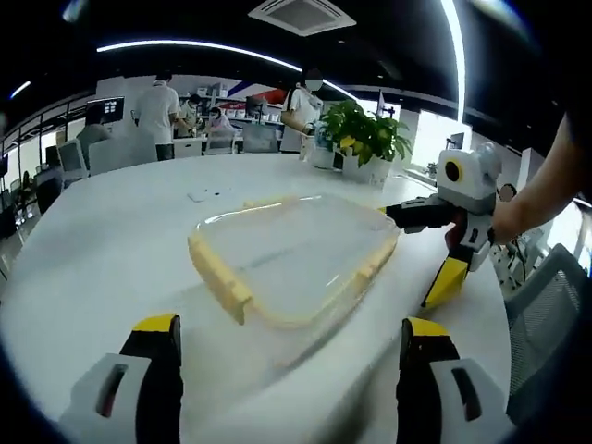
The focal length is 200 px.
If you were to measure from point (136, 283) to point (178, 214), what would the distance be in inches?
6.61

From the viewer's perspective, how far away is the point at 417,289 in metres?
0.20

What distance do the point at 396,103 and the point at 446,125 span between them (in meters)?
1.63

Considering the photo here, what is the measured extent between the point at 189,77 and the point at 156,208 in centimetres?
563.9

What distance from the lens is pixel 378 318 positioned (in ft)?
0.53

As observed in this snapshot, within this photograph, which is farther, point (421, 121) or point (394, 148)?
point (421, 121)

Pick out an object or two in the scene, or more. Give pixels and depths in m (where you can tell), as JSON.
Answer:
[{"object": "potted plant", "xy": [370, 134], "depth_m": 0.621}, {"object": "mesh chair", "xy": [546, 305]}, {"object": "clear plastic container", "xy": [296, 250]}, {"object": "white table", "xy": [111, 250]}]

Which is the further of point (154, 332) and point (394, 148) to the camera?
point (394, 148)

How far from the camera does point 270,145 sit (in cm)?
246.6

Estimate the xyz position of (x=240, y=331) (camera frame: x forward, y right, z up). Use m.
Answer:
(0.136, -0.042, -0.081)

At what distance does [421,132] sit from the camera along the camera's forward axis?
4.12 m

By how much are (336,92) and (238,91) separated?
2.95 meters

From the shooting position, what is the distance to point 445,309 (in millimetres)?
172

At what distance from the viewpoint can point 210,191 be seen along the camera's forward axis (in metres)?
0.40

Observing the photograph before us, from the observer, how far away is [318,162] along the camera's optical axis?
2.861 feet

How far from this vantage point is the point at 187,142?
99.50 inches

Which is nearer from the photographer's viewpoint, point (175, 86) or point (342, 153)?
point (342, 153)

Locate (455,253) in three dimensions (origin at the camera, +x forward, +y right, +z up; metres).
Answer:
(0.137, 0.152, -0.023)
